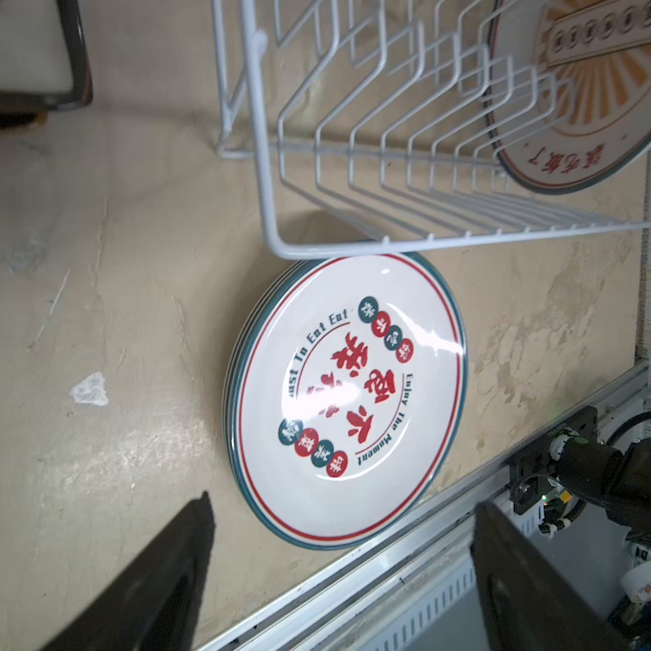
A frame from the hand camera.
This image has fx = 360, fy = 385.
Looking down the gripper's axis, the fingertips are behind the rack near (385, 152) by 24 cm.
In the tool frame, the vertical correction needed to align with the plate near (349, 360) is 6 cm down.
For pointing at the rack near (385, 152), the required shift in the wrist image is up.
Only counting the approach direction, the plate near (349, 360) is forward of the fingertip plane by 16 cm.
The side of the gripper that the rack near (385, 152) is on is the right.
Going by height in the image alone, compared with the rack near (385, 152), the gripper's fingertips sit lower.
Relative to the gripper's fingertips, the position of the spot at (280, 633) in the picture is lower.
